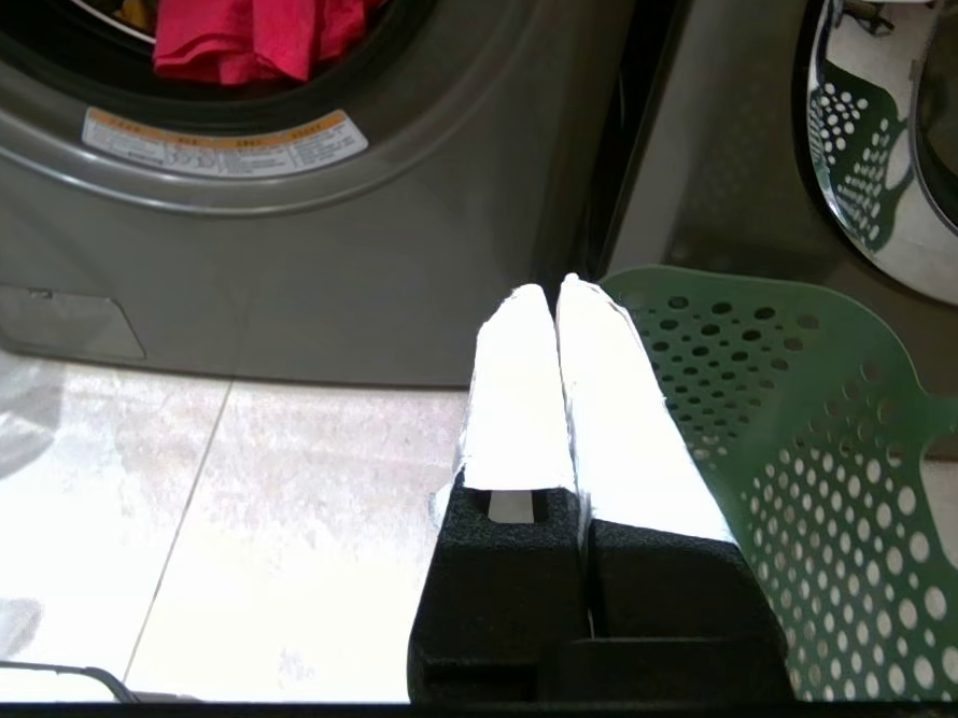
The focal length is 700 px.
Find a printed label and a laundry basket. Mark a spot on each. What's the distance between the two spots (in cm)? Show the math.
Printed label: at (304, 149), depth: about 60.1 cm
Laundry basket: at (811, 420), depth: about 66.1 cm
Offset in the image plane: about 52.5 cm
Depth offset = 66.1 - 60.1 = 6.0 cm
Total distance = sqrt(offset in the image plane^2 + depth offset^2) = sqrt(52.5^2 + 6.0^2) = 52.8 cm
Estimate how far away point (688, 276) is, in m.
0.589
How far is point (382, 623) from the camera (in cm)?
69.6
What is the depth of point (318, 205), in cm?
61.0
